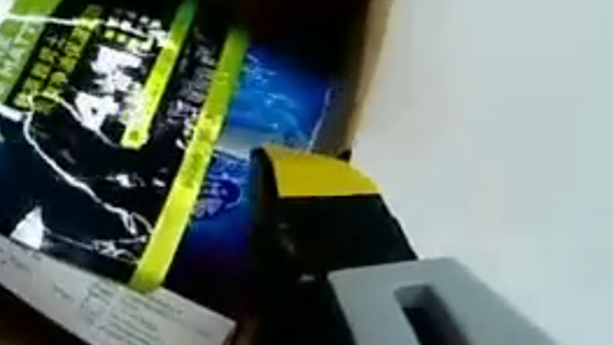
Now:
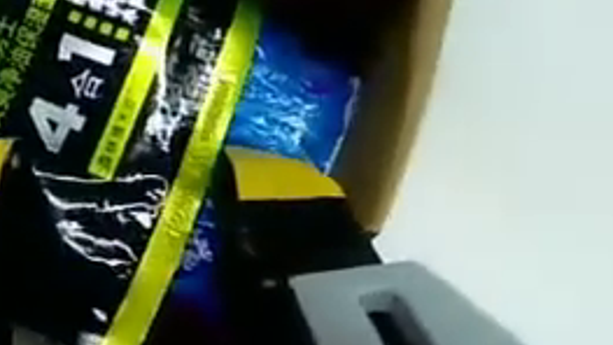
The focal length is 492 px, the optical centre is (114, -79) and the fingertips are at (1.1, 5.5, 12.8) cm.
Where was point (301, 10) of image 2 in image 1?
[283, 28]
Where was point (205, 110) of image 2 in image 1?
[209, 98]
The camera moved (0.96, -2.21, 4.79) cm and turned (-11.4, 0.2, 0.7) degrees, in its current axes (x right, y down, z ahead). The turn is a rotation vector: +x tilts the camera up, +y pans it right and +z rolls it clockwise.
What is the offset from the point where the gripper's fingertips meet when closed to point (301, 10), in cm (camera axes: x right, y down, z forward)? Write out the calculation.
Match in image 1: (283, 28)
Lens distortion: large, but it has little effect on this depth
With the camera's turn undone = (283, 28) rotated by (11.4, -0.2, -0.7) degrees = (278, -74)
Shift in y = -74 - 10 = -84 px
Pixels from centre = -74 - (-79) = 5 px
Depth = (focal length · move down - pixels from centre · move ahead) / shift = (492 · (-2.21) - 5 · 4.79) / (-84) = (-1087.32 - 23.95) / (-84) = -1111.27 / (-84) = 13.2 cm
Right of the camera ≈ 5.4 cm
Down from the camera ≈ 2.6 cm
From the fingertips = (right, down, depth) - fingertips = (5.4, 2.6, 13.2) - (1.1, 5.5, 12.8) = (4.3, -2.9, 0.4) cm
Between the fingers? no
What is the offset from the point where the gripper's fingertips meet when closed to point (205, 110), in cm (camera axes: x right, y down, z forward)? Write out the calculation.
Match in image 1: (209, 98)
Lens distortion: large, but it has little effect on this depth
With the camera's turn undone = (209, 98) rotated by (11.4, -0.2, -0.7) degrees = (204, -8)
Shift in y = -8 - 110 = -118 px
Pixels from centre = -8 - (-79) = 71 px
Depth = (focal length · move down - pixels from centre · move ahead) / shift = (492 · (-2.21) - 71 · 4.79) / (-118) = (-1087.32 - 340.09) / (-118) = -1427.41 / (-118) = 12.1 cm
Right of the camera ≈ 2.4 cm
Down from the camera ≈ 5.0 cm
From the fingertips = (right, down, depth) - fingertips = (2.4, 5.0, 12.1) - (1.1, 5.5, 12.8) = (1.3, -0.5, -0.7) cm
Between the fingers? yes
